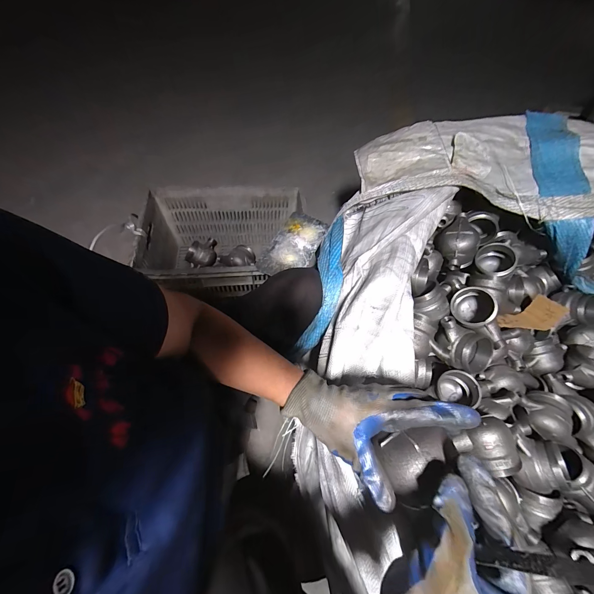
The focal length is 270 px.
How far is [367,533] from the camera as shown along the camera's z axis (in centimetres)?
32.6

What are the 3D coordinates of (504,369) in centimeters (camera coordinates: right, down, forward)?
(45.3, 15.8, 58.5)

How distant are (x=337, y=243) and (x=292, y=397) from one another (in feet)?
1.065

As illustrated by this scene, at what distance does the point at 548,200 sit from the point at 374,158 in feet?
1.230

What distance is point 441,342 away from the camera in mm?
546

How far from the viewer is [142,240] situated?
0.710 m

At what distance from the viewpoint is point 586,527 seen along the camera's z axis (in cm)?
43.2

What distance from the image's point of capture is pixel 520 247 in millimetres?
633

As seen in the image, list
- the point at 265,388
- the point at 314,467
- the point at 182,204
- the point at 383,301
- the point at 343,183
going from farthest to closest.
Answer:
the point at 343,183 > the point at 182,204 > the point at 314,467 > the point at 383,301 > the point at 265,388

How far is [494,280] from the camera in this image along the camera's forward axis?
0.584m

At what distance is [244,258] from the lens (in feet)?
2.976

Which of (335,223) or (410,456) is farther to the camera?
(335,223)

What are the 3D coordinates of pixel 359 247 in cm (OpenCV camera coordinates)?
(12.6, -10.1, 54.2)

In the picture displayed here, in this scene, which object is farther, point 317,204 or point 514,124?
point 317,204

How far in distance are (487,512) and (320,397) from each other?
152 mm

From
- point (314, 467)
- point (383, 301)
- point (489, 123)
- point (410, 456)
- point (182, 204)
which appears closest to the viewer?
point (410, 456)

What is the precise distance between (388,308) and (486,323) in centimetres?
25.6

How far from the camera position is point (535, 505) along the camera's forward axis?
478 millimetres

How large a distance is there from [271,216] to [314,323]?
1.815 ft

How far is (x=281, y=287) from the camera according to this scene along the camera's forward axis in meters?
0.445

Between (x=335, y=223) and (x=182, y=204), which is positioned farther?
(x=182, y=204)

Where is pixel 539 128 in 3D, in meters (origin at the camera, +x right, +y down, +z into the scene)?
(0.570, -0.396, 0.629)

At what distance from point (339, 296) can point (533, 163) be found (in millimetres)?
554
